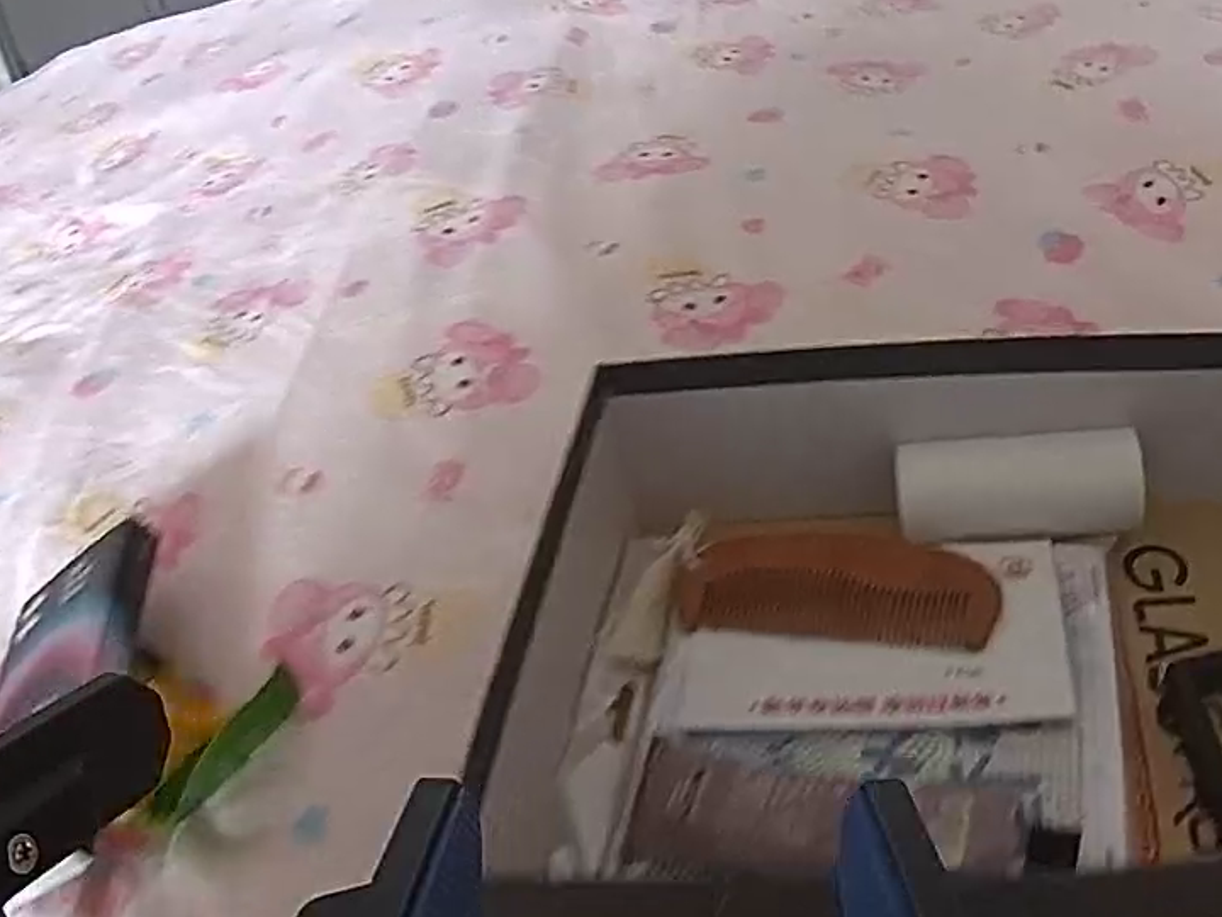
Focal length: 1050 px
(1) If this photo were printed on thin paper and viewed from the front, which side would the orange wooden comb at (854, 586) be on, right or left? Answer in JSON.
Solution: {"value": "right"}
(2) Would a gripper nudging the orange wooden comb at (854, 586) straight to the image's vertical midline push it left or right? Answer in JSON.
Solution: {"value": "left"}
